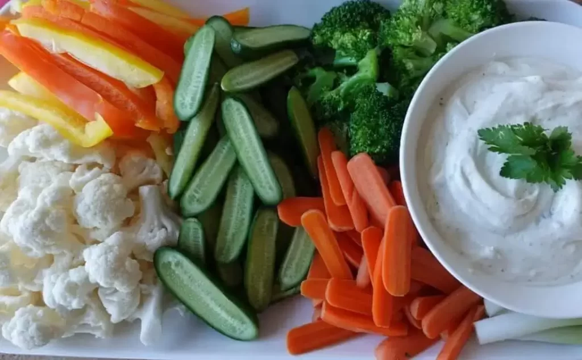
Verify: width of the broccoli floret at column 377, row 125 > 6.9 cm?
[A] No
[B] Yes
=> [A]
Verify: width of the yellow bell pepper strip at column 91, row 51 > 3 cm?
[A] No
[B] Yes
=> [A]
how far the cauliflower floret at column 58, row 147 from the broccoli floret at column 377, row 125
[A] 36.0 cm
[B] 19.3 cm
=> [B]
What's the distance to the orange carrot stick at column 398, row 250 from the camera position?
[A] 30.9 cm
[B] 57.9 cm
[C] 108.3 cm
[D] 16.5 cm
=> [B]
